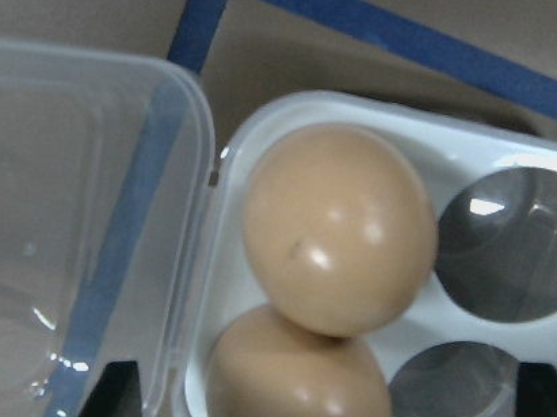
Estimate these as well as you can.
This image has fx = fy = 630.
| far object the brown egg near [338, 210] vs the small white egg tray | The small white egg tray. |
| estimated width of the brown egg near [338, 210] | 39 mm. |
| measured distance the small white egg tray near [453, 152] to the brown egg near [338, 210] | 39 mm. |
